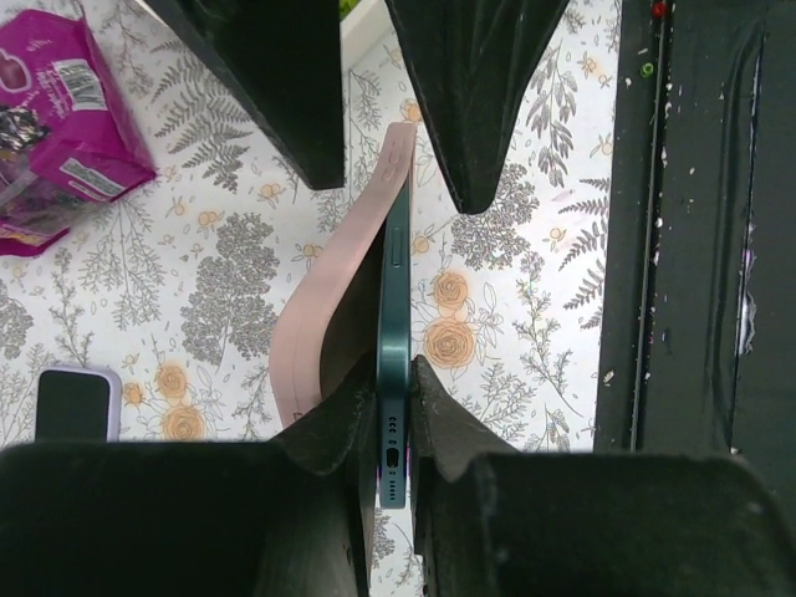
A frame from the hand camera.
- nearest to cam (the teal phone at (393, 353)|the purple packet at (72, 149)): the teal phone
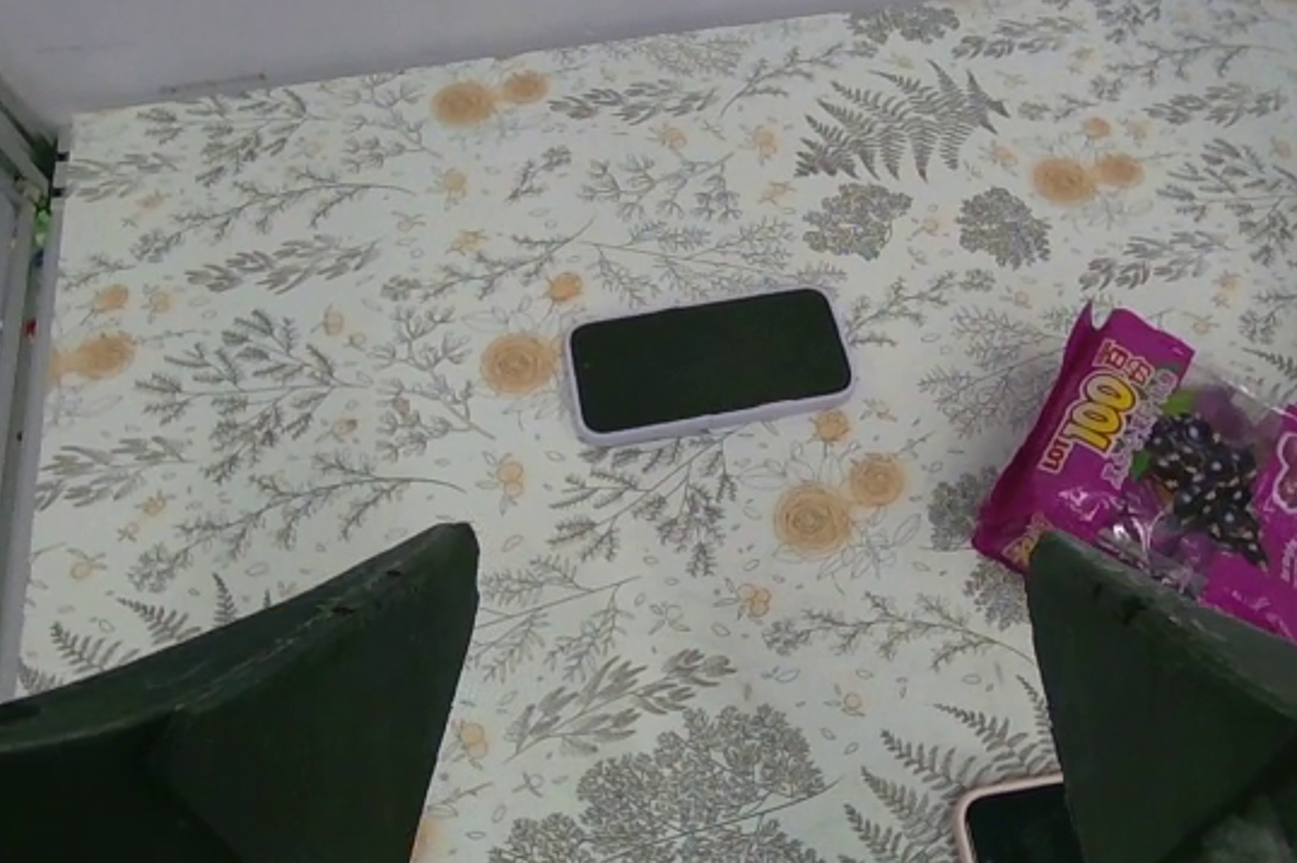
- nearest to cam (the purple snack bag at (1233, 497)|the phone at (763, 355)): the purple snack bag
